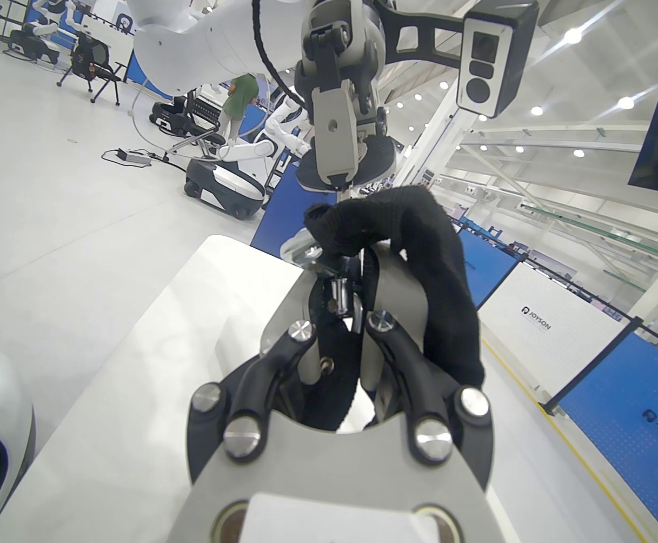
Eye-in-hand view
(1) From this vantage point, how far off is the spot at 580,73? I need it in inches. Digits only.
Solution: 142.0
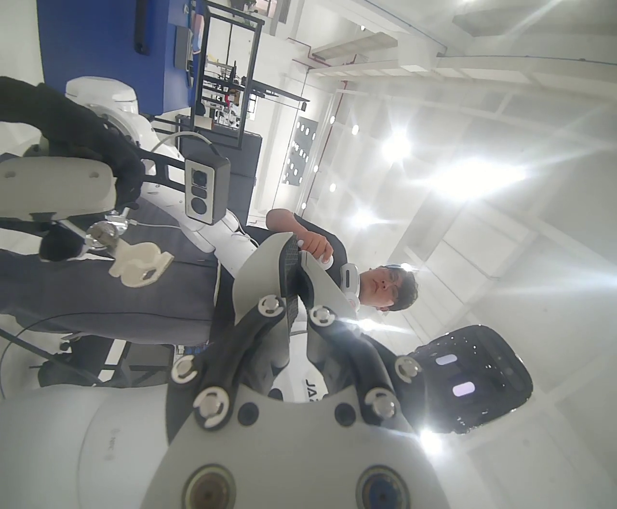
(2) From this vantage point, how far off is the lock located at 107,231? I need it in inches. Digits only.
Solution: 5.0
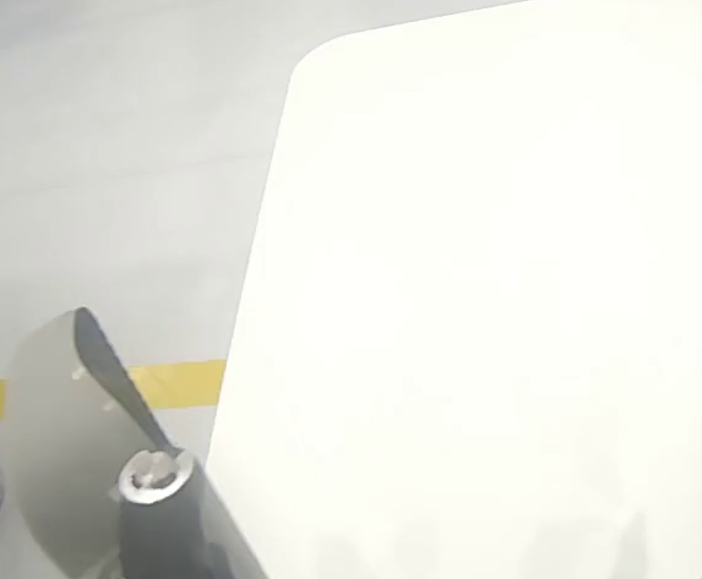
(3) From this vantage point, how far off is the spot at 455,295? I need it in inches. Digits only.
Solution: 12.8
